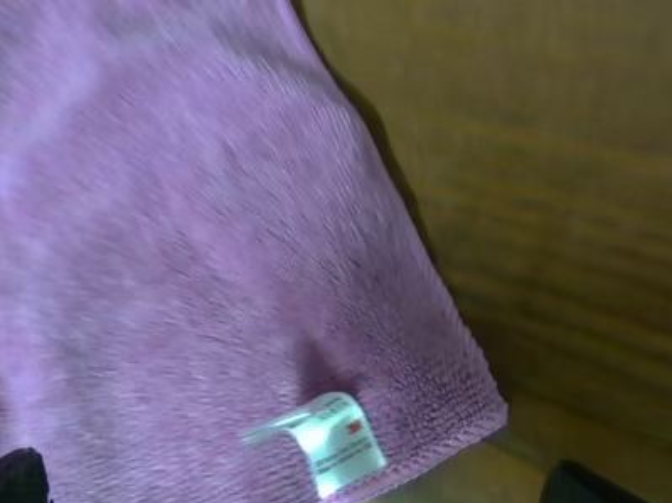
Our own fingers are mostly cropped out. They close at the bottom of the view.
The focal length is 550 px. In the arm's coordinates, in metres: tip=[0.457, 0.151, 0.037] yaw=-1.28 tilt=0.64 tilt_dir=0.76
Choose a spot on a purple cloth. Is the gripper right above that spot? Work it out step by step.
Purple cloth: at (100, 261)
Spot straight below the gripper: (349, 462)
Gap right in the image ~ -0.077 m
Gap up in the image ~ 0.056 m
Image right, in the arm's axes = (cos(yaw), sin(yaw)) = (cos(-1.28), sin(-1.28)) = (0.287, -0.958)
Image up, in the arm's axes = (-sin(yaw), cos(yaw)) = (0.958, 0.287)
Move = gap right * image right + gap up * image up = -0.077 * (0.287, -0.958) + 0.056 * (0.958, 0.287) = (0.032, 0.090) m
New position = tip + move = (0.457, 0.151) + (0.032, 0.090) = (0.489, 0.241) m
Length of the move = sqrt(0.032**2 + 0.090**2) = 0.096 m
Lined up (within 0.02 m)? 0.096 >= 0.02, so no
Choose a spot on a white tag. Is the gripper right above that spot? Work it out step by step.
White tag: at (327, 426)
Spot straight below the gripper: (349, 462)
Gap right in the image ~ -0.005 m
Gap up in the image ~ 0.009 m
Image right, in the arm's axes = (cos(yaw), sin(yaw)) = (cos(-1.28), sin(-1.28)) = (0.287, -0.958)
Image up, in the arm's axes = (-sin(yaw), cos(yaw)) = (0.958, 0.287)
Move = gap right * image right + gap up * image up = -0.005 * (0.287, -0.958) + 0.009 * (0.958, 0.287) = (0.007, 0.007) m
New position = tip + move = (0.457, 0.151) + (0.007, 0.007) = (0.464, 0.158) m
Length of the move = sqrt(0.007**2 + 0.007**2) = 0.010 m
Lined up (within 0.02 m)? 0.010 < 0.02, so yes
